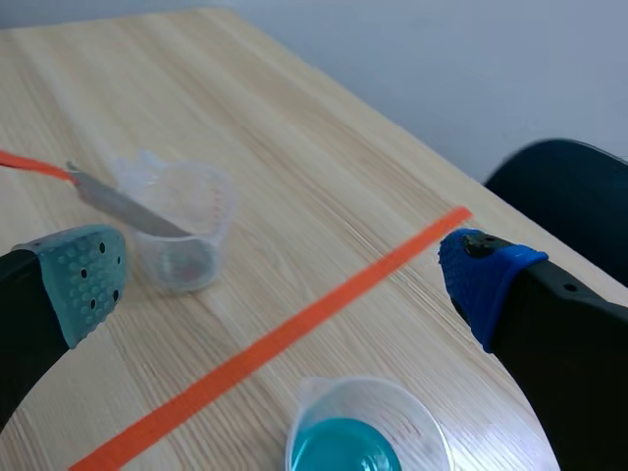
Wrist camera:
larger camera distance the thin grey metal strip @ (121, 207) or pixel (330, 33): pixel (330, 33)
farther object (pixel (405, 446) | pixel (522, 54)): pixel (522, 54)
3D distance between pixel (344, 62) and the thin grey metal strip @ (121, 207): 73.4 centimetres
